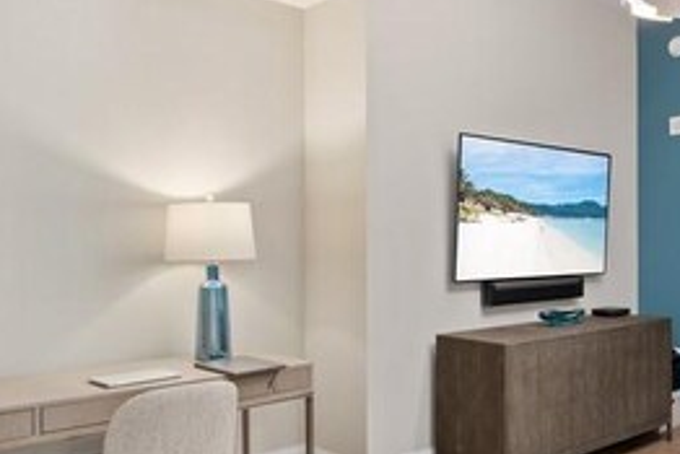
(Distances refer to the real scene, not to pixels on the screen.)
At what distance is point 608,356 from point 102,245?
2.61 m

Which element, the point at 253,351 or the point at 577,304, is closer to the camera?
the point at 253,351

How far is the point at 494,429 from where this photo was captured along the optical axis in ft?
10.9

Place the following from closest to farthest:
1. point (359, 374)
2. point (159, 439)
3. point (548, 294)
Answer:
point (159, 439)
point (359, 374)
point (548, 294)

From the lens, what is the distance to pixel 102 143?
3.37 m

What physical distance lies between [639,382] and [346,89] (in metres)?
2.38

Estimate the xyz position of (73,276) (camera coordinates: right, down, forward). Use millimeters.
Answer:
(-1065, 219, 3286)

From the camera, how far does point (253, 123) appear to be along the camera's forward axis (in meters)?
3.77

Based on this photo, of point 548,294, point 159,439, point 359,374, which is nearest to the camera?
point 159,439

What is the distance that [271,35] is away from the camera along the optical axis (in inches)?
152

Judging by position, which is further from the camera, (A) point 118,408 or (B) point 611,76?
(B) point 611,76

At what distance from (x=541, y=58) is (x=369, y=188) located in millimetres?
1562

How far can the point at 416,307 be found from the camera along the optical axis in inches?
143

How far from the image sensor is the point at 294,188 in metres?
3.89

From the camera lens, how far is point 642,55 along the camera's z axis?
4816 mm

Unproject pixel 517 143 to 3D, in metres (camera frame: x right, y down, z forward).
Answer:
(1.04, -0.48, 3.97)

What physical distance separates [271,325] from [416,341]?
75 centimetres

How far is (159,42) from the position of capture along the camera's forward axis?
11.5 feet

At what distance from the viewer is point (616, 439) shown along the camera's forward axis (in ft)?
12.3

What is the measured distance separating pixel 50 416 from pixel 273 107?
1.86m

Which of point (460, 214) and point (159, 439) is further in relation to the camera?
point (460, 214)

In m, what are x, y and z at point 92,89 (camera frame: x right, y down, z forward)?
(-1.00, -0.57, 3.35)

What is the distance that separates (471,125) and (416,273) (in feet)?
2.94
